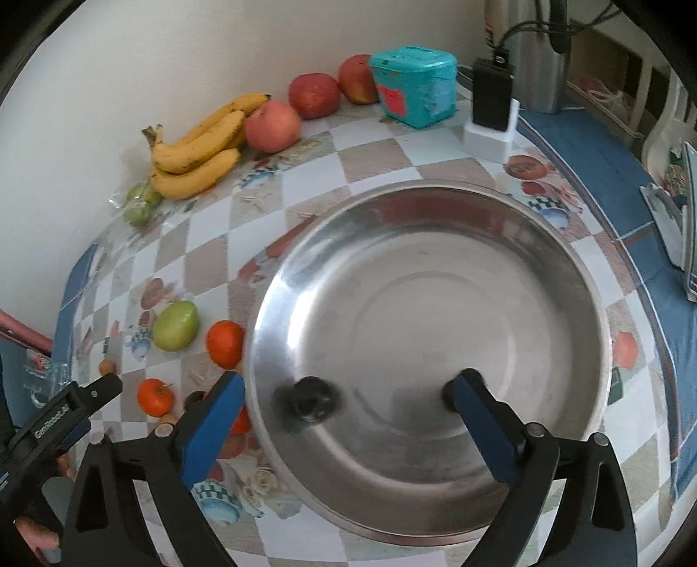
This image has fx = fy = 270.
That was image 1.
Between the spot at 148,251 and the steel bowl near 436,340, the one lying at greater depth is the spot at 148,251.
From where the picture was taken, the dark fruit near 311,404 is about 155 mm away.
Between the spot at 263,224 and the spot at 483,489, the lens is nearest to the spot at 483,489.
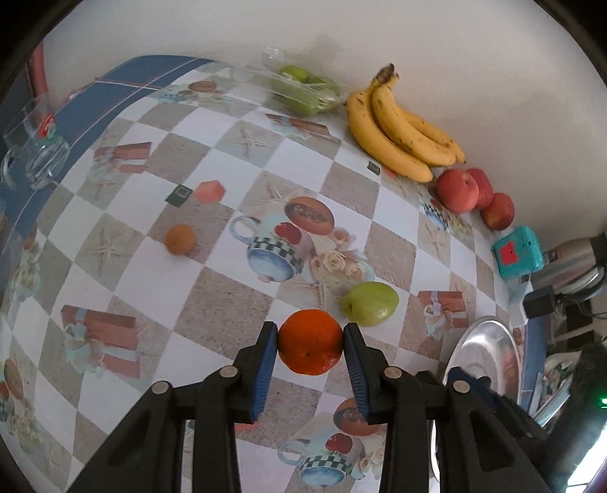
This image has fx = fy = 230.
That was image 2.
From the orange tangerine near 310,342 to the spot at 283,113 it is 317 mm.
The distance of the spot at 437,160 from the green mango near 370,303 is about 250 mm.
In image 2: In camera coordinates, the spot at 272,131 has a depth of 258 mm.
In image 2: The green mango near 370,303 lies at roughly 183 mm from the camera.
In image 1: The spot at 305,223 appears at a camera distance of 235 mm.
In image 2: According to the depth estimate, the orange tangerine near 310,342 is 110 mm from the camera.
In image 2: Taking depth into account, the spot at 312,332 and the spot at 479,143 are 469 mm apart.
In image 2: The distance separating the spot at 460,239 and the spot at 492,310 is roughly 130 mm.
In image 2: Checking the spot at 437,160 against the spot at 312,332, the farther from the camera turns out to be the spot at 437,160.
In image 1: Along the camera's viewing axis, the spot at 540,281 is 156 mm out.
